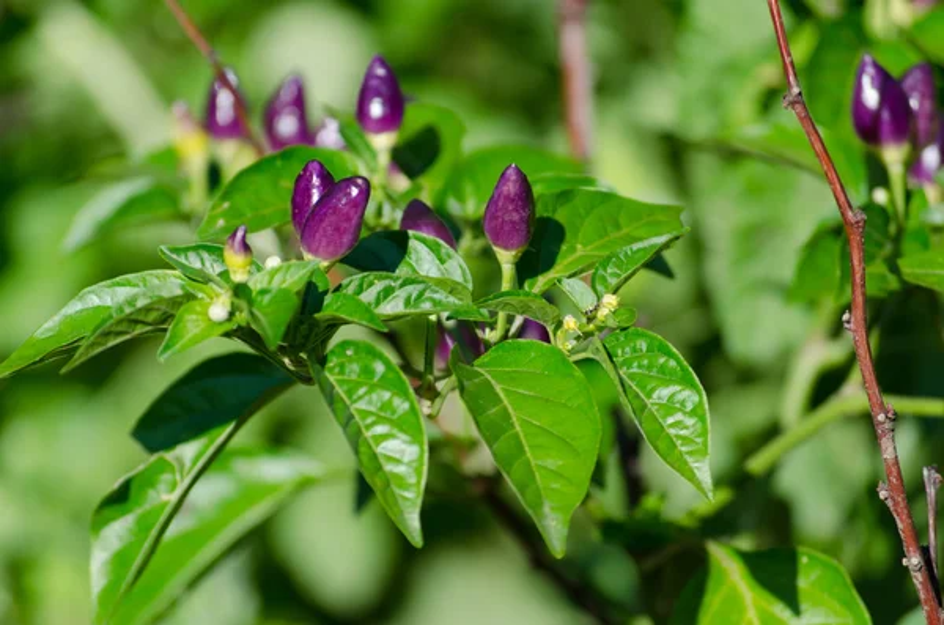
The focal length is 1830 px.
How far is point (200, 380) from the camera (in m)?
0.442
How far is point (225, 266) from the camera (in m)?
0.392
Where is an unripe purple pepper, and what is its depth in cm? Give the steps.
Position in the image: (510, 214)
Edges: (504, 262), (513, 164)
Apparent span = √((513 - 504)² + (262 - 164)²) = 98 px
Real span ≈ 2.1 cm
Depth = focal length · real span / apparent span = 1830 · 2.1 / 98 = 39.2 cm
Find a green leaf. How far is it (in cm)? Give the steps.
Position in the image: (535, 428)
Edges: (504, 342), (565, 548)
Apparent span = √((565 - 504)² + (548 - 342)²) = 215 px
Real span ≈ 4.3 cm
Depth = focal length · real span / apparent span = 1830 · 4.3 / 215 = 36.6 cm
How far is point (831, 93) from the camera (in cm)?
51.4
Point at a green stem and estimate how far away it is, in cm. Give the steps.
Position in the image: (505, 287)
Edges: (497, 342), (510, 263)
Apparent span = √((510 - 497)² + (342 - 263)²) = 80 px
Real span ≈ 1.8 cm
Depth = focal length · real span / apparent span = 1830 · 1.8 / 80 = 41.2 cm
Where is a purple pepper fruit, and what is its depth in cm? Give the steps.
Position in the image: (335, 221)
Edges: (315, 258), (361, 177)
Apparent span = √((361 - 315)² + (258 - 177)²) = 93 px
Real span ≈ 2.0 cm
Depth = focal length · real span / apparent span = 1830 · 2.0 / 93 = 39.4 cm
